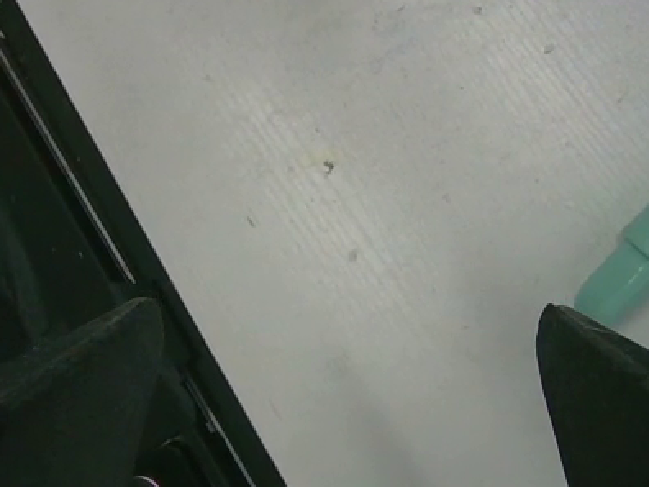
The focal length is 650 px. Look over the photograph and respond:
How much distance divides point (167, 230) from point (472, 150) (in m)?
0.165

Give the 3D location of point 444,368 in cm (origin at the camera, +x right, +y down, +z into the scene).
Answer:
(5.7, 5.9, 30.2)

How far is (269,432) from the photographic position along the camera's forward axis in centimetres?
33.2

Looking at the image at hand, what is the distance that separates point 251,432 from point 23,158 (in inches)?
8.05

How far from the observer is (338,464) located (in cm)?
32.0

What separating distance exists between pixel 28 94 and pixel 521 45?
27.8cm

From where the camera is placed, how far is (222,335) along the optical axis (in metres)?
0.340

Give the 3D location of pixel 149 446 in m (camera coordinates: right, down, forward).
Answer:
(-0.094, 0.110, 0.356)

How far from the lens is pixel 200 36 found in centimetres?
34.2

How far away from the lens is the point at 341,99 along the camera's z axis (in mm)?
316

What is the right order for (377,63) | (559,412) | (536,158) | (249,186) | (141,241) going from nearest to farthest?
(559,412) < (536,158) < (377,63) < (249,186) < (141,241)

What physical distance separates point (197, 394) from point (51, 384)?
26.1 cm

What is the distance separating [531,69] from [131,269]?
23.5 centimetres

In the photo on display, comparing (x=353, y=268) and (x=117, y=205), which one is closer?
(x=353, y=268)

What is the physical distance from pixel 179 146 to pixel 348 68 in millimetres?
100

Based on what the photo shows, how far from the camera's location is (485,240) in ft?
0.967

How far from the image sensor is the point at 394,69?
0.308 m

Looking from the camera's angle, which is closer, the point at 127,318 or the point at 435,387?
the point at 127,318

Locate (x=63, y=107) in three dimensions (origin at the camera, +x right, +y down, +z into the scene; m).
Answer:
(-0.148, -0.077, 0.374)

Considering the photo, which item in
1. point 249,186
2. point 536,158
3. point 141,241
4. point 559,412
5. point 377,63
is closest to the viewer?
point 559,412

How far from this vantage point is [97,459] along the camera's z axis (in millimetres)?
116

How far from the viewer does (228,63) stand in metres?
0.336

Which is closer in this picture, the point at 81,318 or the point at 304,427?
the point at 304,427
